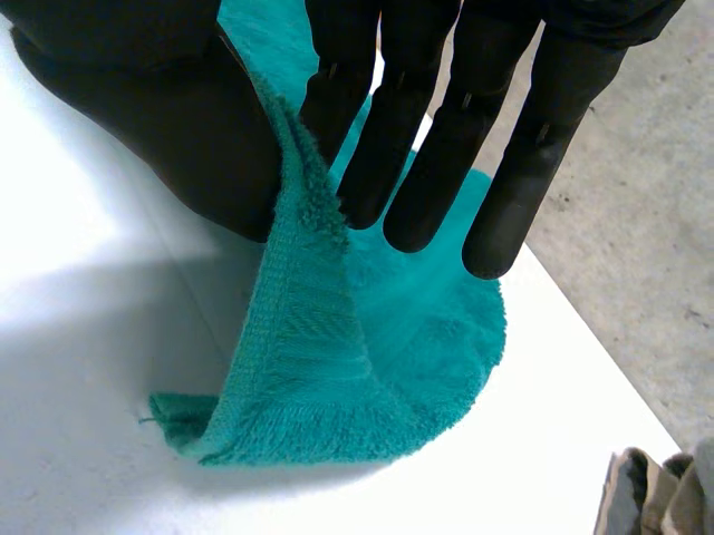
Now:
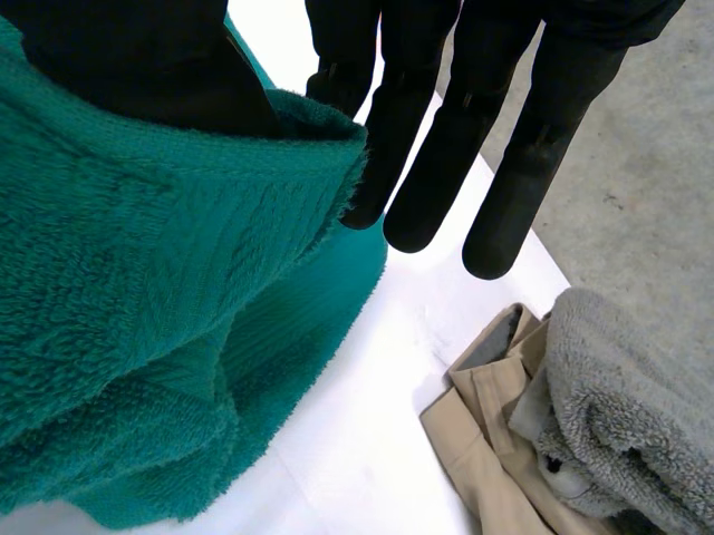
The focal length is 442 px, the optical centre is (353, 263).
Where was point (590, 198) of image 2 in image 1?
[668, 314]
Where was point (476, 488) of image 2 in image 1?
out of view
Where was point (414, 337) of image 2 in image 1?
[544, 506]
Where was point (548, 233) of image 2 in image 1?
[619, 349]
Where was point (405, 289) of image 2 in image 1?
[519, 436]
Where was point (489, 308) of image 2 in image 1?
[599, 452]
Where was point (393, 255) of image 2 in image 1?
[498, 391]
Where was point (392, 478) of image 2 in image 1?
out of view
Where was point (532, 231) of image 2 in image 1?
[601, 346]
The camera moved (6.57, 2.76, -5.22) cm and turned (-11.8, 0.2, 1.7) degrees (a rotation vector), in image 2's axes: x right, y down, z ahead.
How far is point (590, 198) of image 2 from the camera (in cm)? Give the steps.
In image 1: (668, 314)
Lens distortion: small
Corrected for the turn = (668, 314) rotated by (11.8, -0.2, -1.7) degrees = (666, 213)
Parallax in x = 666 - 590 = 76 px
Pixels from centre = 666 - 353 = 313 px
Depth = (focal length * move right - pixels from centre * move ahead) / parallax = (442 * 6.57 - 313 * (-5.22)) / 76 = (2903.94 - (-1633.86)) / 76 = 4537.8 / 76 = 59.7 cm
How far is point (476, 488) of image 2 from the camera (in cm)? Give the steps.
In image 1: out of view, so can't triangulate
Depth by eye ≈ 25.6 cm
